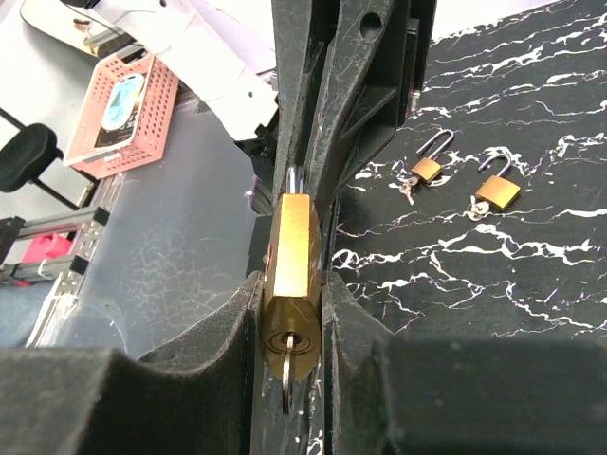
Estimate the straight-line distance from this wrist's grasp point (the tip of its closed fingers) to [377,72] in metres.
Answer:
0.101

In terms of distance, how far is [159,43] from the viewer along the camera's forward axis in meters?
0.408

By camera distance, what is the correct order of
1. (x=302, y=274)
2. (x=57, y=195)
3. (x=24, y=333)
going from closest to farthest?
(x=302, y=274) < (x=24, y=333) < (x=57, y=195)

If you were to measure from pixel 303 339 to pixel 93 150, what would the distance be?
889 millimetres

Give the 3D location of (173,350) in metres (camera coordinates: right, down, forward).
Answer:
(-0.025, 0.023, 0.078)

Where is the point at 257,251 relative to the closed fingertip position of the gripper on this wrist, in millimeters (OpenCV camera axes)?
(-62, 16, 442)

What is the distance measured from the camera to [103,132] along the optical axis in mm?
899

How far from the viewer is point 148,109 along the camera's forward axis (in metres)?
0.843

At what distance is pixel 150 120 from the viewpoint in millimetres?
839

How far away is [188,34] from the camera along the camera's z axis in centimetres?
41.1

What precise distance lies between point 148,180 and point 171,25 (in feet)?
1.581

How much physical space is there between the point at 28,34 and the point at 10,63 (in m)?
0.212

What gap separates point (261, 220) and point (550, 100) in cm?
41.2

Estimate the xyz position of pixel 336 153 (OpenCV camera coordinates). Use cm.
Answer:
(1.4, -3.1, 17.0)

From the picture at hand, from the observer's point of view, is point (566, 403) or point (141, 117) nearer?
point (566, 403)

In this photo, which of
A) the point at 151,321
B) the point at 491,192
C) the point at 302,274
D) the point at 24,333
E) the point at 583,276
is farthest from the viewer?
the point at 24,333

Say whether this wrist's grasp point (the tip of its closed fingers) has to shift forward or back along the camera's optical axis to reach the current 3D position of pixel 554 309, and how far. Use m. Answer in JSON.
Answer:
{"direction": "forward", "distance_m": 0.226}

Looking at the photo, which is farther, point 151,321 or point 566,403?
point 151,321

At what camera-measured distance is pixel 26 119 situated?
2.092 metres

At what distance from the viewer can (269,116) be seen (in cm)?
47.5

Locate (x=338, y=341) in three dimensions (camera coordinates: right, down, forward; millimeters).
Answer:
(7, 23, 83)

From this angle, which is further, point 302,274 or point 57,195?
point 57,195

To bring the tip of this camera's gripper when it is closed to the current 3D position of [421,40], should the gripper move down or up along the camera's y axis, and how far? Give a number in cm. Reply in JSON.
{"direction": "up", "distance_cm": 10.4}

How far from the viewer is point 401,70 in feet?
0.593

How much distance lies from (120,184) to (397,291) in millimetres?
663

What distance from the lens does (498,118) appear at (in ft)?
1.674

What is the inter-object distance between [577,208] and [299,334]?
1.361 feet
